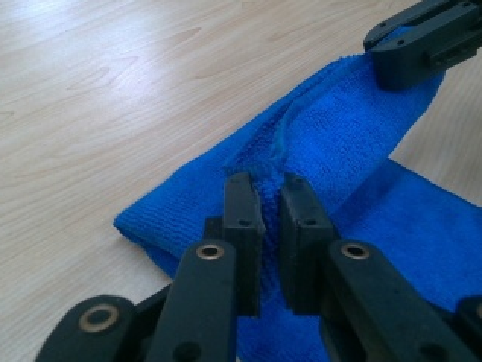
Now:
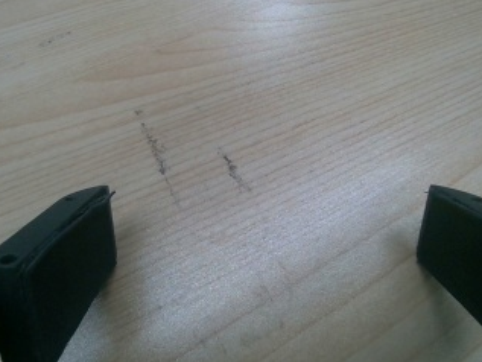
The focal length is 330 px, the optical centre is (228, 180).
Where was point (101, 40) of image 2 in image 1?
out of view
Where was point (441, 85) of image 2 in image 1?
[21, 319]
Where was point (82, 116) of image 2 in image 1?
out of view
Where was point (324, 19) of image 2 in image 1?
out of view
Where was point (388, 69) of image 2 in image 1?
out of view
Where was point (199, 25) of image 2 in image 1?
out of view
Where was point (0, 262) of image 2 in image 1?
on the gripper
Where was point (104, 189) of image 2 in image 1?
on the gripper
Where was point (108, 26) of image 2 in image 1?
out of view
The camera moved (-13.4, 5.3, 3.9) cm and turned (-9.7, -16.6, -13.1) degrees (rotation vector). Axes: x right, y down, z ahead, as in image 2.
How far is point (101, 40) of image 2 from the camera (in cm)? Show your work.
In image 1: out of view, so can't triangulate
Depth by eye ≈ 14.0 cm
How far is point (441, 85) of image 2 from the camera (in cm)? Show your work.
In image 1: (21, 319)
Lens distortion: small
With the camera's turn undone = (21, 319) rotated by (9.7, 16.6, 13.1) degrees = (126, 213)
Parallax in x = 126 - 441 = -315 px
Pixels from centre = 126 - 228 = -102 px
Depth = (focal length · move right - pixels from centre · move ahead) / parallax = (330 · (-13.4) - (-102) · 3.9) / (-315) = (-4422 - (-397.8)) / (-315) = -4024.2 / (-315) = 12.8 cm
